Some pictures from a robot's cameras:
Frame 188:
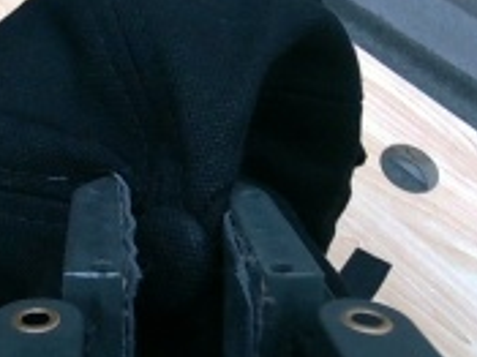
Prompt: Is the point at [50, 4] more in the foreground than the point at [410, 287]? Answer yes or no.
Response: yes

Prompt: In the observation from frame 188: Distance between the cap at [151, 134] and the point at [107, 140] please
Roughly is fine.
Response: A string stretched from the cap at [151, 134] to the point at [107, 140] would measure 0.01 metres.

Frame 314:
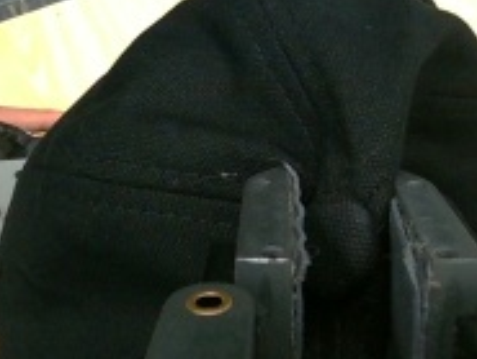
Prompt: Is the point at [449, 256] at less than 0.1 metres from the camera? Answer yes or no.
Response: yes

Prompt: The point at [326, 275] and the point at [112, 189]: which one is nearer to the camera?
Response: Comparing the point at [326, 275] with the point at [112, 189], the nearer to the camera is the point at [326, 275].

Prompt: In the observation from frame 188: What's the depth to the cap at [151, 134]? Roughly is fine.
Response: Seen from the camera, the cap at [151, 134] lies at a depth of 0.11 metres.

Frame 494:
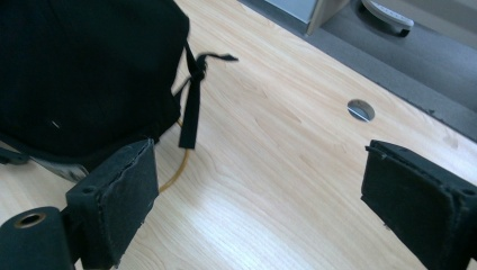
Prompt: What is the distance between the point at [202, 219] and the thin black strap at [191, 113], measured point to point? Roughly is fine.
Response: In the real scene, the point at [202, 219] and the thin black strap at [191, 113] are separated by 0.14 metres, point to point.

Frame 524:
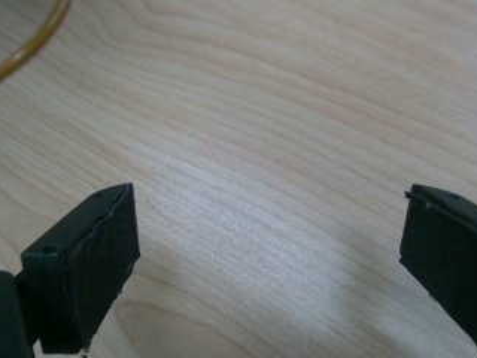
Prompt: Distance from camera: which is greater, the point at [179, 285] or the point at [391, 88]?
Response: In terms of distance to the camera, between the point at [179, 285] and the point at [391, 88] the larger belongs to the point at [391, 88].

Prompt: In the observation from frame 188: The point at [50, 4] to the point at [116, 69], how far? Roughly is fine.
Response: The 3D distance between the point at [50, 4] and the point at [116, 69] comes to 0.03 metres.

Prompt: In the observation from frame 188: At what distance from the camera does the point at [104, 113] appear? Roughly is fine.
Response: The camera sees the point at [104, 113] at a depth of 0.12 metres.

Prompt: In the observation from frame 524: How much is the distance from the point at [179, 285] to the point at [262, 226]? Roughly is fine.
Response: distance from the point at [179, 285] to the point at [262, 226] is roughly 0.04 metres

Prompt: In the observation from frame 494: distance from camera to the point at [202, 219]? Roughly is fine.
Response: From where the picture was taken, the point at [202, 219] is about 0.30 metres away.

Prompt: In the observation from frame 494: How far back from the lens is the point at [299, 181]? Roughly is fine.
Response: The camera sees the point at [299, 181] at a depth of 0.34 metres.

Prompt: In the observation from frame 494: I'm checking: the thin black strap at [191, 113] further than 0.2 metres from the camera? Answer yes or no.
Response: yes

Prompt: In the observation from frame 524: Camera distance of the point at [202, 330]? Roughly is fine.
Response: Relative to the camera, the point at [202, 330] sits at a depth of 0.11 metres.

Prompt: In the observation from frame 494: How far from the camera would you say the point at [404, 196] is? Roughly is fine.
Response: Looking through the camera, the point at [404, 196] is about 0.07 metres away.

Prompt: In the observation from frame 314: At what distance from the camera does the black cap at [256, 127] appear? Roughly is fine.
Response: The z-distance from the camera to the black cap at [256, 127] is 0.12 metres.

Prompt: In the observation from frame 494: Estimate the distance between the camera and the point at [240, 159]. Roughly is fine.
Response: The picture puts the point at [240, 159] at a depth of 0.35 metres.

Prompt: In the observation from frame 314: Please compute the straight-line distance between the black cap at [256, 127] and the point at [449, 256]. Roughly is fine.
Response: Measured in 3D, the distance from the black cap at [256, 127] to the point at [449, 256] is 0.06 metres.

